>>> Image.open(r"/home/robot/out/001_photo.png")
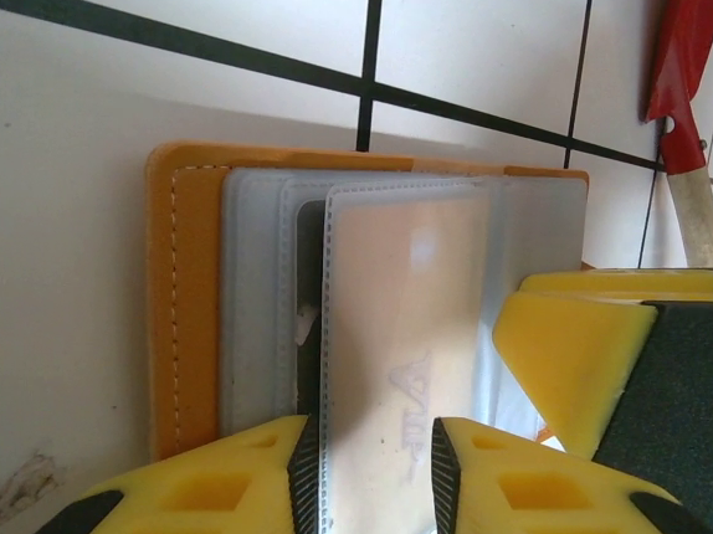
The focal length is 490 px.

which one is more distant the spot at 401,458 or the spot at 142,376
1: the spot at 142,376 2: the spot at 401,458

2

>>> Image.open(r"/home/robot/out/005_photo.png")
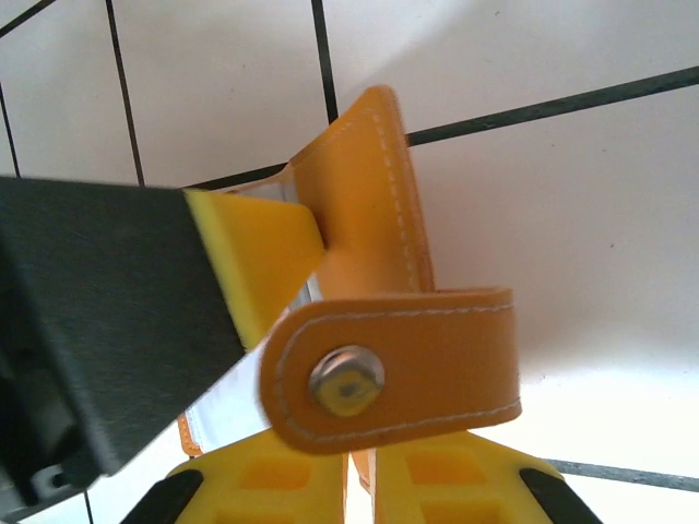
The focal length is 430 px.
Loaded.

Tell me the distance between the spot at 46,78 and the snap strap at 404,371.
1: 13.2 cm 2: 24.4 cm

2

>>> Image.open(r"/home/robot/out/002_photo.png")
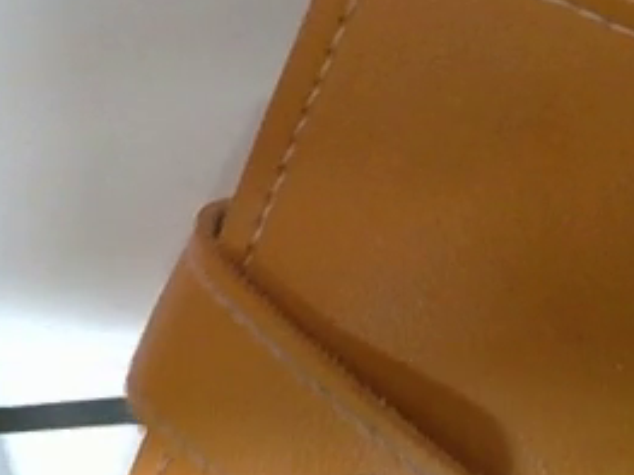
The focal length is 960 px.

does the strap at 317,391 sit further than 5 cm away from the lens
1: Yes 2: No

1

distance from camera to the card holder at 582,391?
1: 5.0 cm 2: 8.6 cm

2

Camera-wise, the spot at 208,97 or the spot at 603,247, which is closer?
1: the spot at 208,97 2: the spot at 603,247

2

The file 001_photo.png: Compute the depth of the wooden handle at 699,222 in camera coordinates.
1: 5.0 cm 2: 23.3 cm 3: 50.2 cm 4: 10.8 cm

2

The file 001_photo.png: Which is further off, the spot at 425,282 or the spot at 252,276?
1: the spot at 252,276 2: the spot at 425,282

2

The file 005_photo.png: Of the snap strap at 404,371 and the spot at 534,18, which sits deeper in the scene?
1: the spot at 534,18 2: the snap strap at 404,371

1

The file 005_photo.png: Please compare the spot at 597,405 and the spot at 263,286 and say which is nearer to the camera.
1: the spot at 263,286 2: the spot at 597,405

1

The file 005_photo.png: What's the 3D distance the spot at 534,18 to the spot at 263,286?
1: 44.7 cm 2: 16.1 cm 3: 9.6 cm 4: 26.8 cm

3

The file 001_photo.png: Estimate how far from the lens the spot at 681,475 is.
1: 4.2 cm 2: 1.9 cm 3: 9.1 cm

3

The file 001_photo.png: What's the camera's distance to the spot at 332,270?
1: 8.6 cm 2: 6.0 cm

1

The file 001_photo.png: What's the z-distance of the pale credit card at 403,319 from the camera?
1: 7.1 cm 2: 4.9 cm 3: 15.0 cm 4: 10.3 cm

4

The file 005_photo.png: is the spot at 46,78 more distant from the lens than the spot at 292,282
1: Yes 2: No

1

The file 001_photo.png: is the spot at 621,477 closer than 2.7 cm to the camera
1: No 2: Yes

1

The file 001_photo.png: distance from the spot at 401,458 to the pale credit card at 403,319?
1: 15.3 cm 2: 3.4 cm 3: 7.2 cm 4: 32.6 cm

2

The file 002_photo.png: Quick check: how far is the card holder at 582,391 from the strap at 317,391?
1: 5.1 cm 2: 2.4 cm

2

